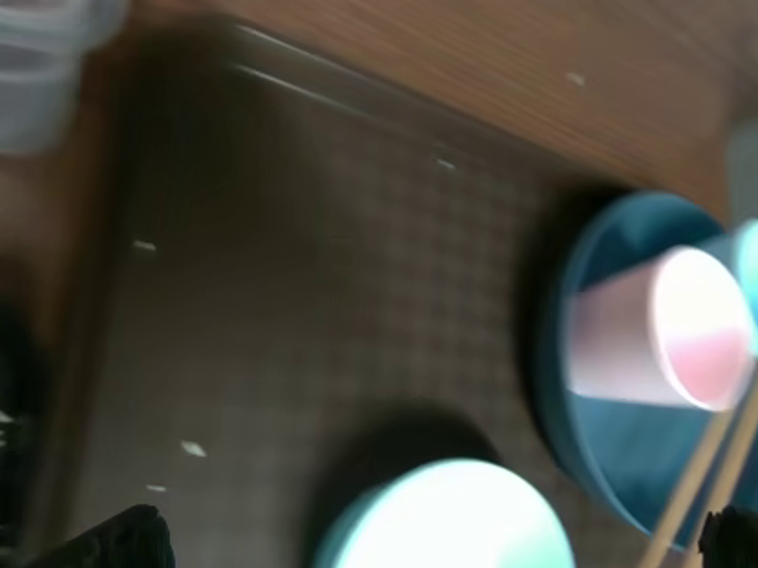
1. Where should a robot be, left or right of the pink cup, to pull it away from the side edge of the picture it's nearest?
Left
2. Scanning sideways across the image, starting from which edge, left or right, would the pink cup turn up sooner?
Right
